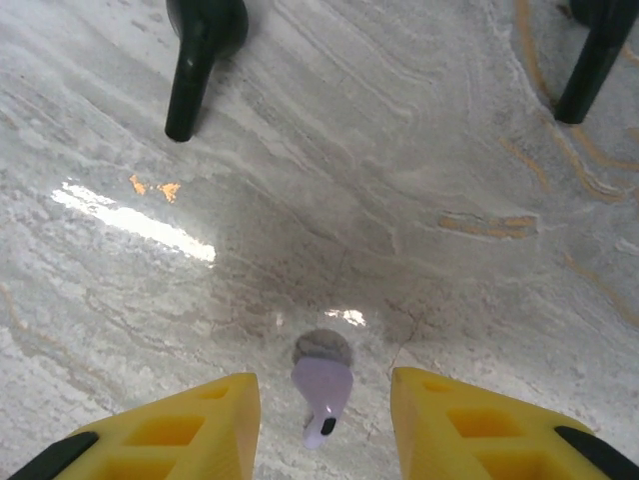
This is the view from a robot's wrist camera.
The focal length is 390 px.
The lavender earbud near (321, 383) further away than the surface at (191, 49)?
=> yes
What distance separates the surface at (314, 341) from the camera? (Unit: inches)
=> That's 4.2 in.
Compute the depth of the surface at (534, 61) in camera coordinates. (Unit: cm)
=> Estimated at 8.2 cm.
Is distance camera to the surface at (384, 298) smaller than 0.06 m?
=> no
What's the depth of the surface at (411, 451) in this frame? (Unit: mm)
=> It's roughly 75 mm from the lens.
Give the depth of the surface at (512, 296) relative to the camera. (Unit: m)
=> I'd estimate 0.101 m.
